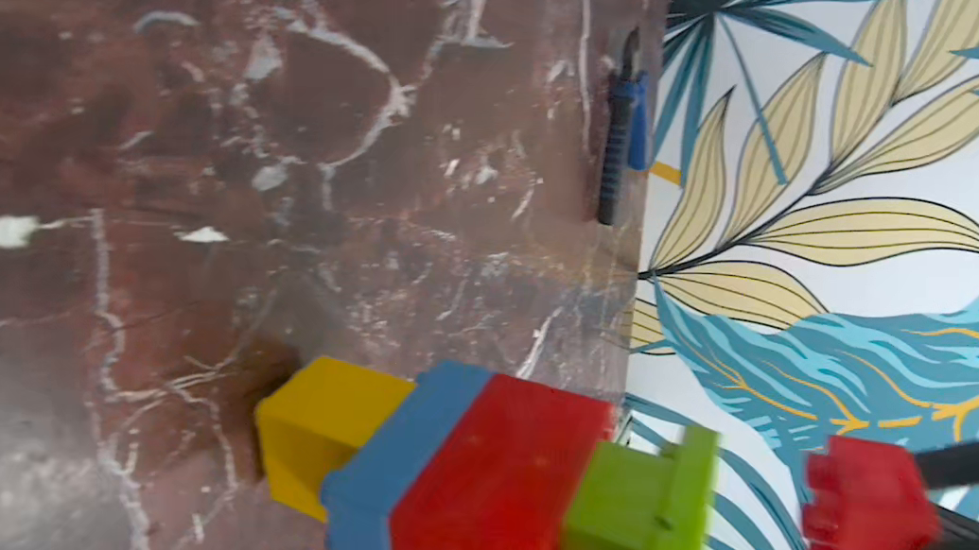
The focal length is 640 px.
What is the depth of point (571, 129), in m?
0.452
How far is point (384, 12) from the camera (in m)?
0.233
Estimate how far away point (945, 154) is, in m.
0.639
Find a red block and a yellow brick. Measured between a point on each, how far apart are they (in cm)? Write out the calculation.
Red block: pixel (479, 516), depth ≈ 15.0 cm
Yellow brick: pixel (327, 409), depth ≈ 19.1 cm
Offset across the image ≈ 4.5 cm
Depth offset = 19.1 − 15.0 = 4.1 cm
Straight-line distance = √(offset across the image² + depth offset²) = √(4.5² + 4.1²) = 6.1 cm
